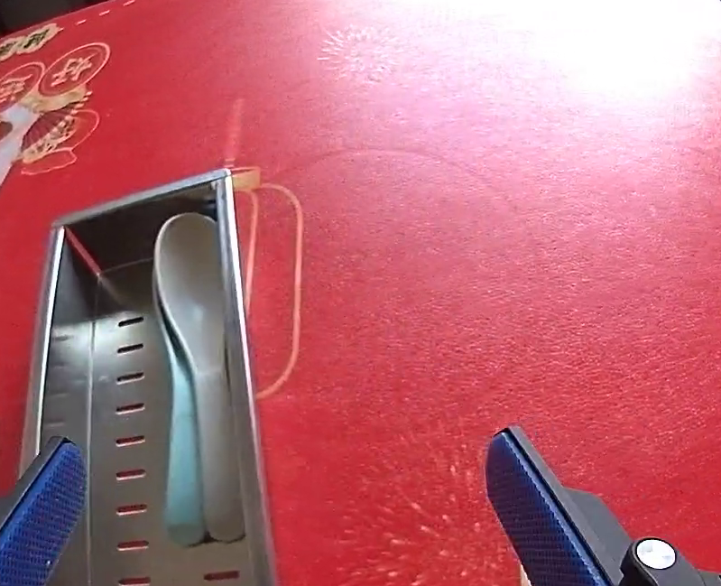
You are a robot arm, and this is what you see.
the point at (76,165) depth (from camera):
13.3 in
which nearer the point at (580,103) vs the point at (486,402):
the point at (486,402)
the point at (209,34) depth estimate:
16.1 in
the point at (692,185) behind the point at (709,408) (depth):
2.6 in
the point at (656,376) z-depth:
8.5 in
